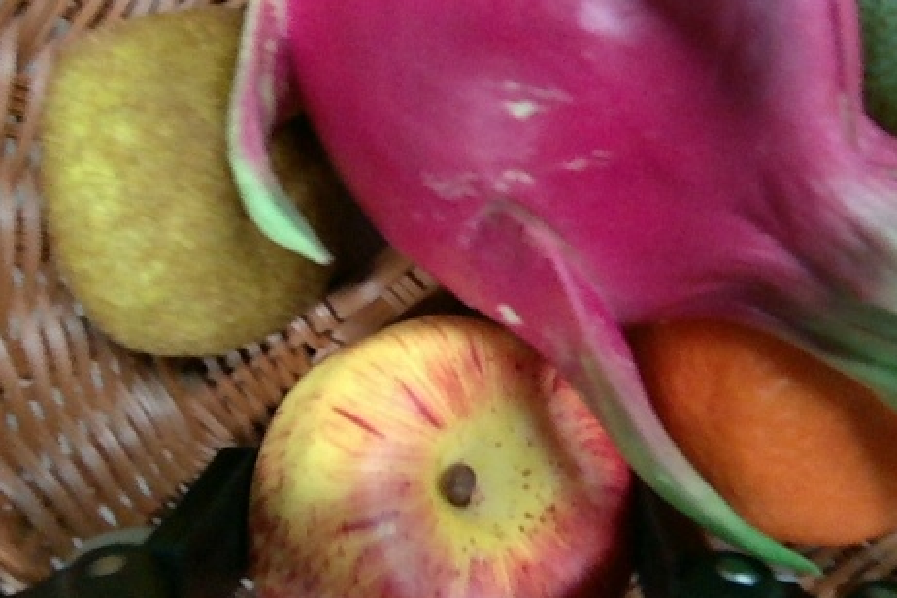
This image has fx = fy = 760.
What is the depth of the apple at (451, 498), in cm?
13.4
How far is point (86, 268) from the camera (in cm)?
13.3
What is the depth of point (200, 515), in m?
0.126
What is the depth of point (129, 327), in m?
0.137
